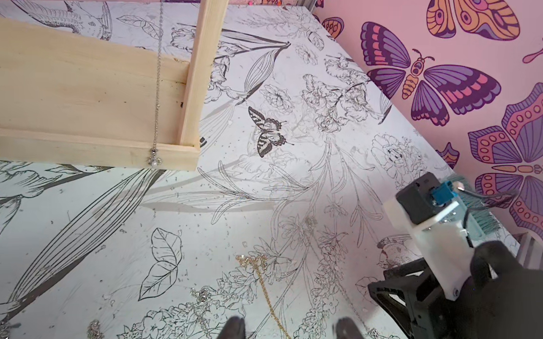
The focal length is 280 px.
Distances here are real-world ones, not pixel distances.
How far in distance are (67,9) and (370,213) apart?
1.687 ft

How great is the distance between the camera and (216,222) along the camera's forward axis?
327 millimetres

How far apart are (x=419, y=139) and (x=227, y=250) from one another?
0.485 m

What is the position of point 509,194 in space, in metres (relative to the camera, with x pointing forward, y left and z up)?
(0.544, -0.488, -0.048)

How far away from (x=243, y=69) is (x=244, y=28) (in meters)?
0.123

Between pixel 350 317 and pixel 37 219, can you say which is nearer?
pixel 37 219

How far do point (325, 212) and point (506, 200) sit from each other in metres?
0.443

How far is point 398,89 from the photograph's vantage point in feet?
2.174

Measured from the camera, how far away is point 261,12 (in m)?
0.632

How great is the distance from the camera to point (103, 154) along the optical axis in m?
0.305

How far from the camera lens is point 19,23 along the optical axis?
1.105ft

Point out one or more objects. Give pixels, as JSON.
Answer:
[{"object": "gold chain", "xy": [277, 319]}]

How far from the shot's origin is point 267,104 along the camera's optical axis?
470mm

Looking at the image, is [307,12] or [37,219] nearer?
[37,219]

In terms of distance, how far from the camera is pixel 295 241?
34.9 centimetres

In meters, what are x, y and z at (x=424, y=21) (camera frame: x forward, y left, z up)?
(0.576, -0.323, 0.292)

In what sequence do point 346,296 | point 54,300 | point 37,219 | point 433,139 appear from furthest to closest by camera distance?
point 433,139 → point 346,296 → point 37,219 → point 54,300

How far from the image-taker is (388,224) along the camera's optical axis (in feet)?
1.382
